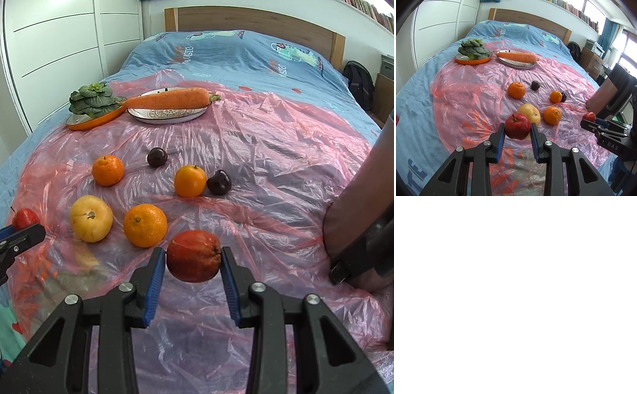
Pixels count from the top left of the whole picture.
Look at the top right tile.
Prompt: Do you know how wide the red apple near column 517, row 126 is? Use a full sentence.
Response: Side to side, the width of the red apple near column 517, row 126 is about 3.1 cm.

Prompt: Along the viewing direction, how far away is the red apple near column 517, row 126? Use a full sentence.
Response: Looking through the camera, the red apple near column 517, row 126 is about 10.1 cm away.

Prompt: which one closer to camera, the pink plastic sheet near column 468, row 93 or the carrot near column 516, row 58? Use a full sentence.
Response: Looking at the pink plastic sheet near column 468, row 93 and the carrot near column 516, row 58, the camera sits closer to the pink plastic sheet.

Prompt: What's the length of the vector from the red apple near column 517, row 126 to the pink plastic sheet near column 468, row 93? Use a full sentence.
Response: Taking depth into account, the red apple near column 517, row 126 and the pink plastic sheet near column 468, row 93 are 14.8 cm apart.

